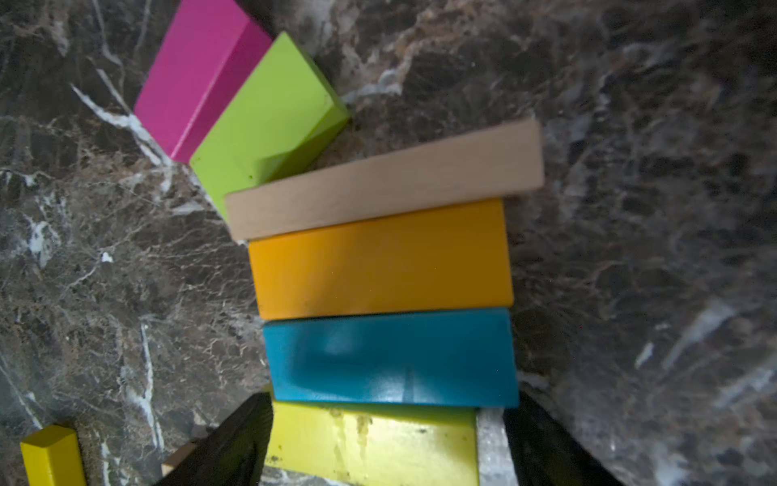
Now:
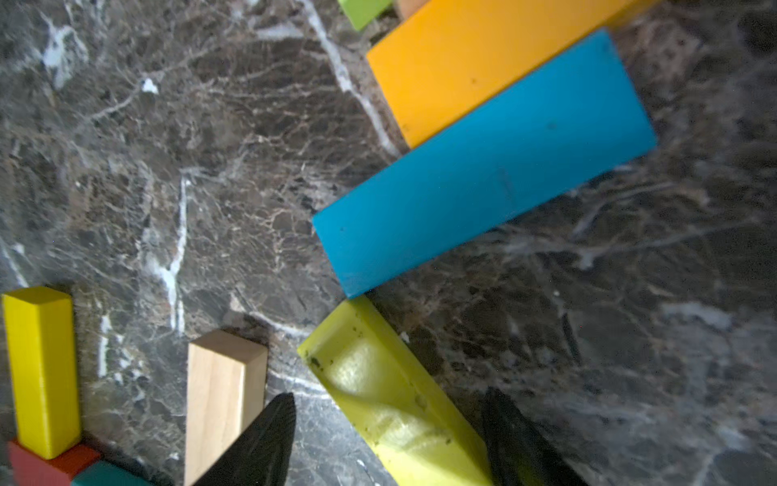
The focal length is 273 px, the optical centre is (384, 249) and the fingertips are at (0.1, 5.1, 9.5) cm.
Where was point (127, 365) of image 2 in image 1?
[126, 482]
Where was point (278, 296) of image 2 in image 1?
[227, 408]
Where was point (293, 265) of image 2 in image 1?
[233, 382]
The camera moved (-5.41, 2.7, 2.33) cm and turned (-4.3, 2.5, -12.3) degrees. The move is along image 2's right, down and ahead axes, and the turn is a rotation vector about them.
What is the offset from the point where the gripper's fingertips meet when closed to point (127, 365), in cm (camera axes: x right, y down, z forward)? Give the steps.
Same point in image 1: (126, 482)
Lens distortion: small
With the camera's turn undone = (126, 482) rotated by (4.3, -2.5, 12.3) degrees = (75, 399)
Parallax in x = 75 - 127 = -52 px
Pixels from centre = 75 - 384 = -309 px
Depth = (focal length * move right - pixels from centre * move ahead) / parallax = (273 * (-5.41) - (-309) * 2.33) / (-52) = (-1476.93 - (-719.97)) / (-52) = -756.96 / (-52) = 14.6 cm
Right of the camera ~ -13.8 cm
Down from the camera ~ 5.7 cm
Offset = (right, down, depth) - fingertips = (-13.8, 5.7, 14.6) - (0.1, 5.1, 9.5) = (-13.9, 0.6, 5.1) cm
Is that point where the fingertips would close? no
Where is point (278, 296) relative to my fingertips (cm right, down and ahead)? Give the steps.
Same point in image 1: (227, 408)
Lens distortion: small
With the camera's turn undone = (227, 408) rotated by (4.3, -2.5, 12.3) degrees = (188, 348)
Parallax in x = 188 - 278 = -90 px
Pixels from centre = 188 - 384 = -196 px
Depth = (focal length * move right - pixels from centre * move ahead) / parallax = (273 * (-5.41) - (-196) * 2.33) / (-90) = (-1476.93 - (-456.68)) / (-90) = -1020.25 / (-90) = 11.3 cm
Right of the camera = (x - centre x) * depth / focal length = (278 - 384) * 11.3 / 273 = -4.4 cm
Down from the camera = (y - centre y) * depth / focal length = (296 - 249) * 11.3 / 273 = 1.9 cm
Offset = (right, down, depth) - fingertips = (-4.4, 1.9, 11.3) - (0.1, 5.1, 9.5) = (-4.5, -3.2, 1.8) cm
Is that point where the fingertips would close? no
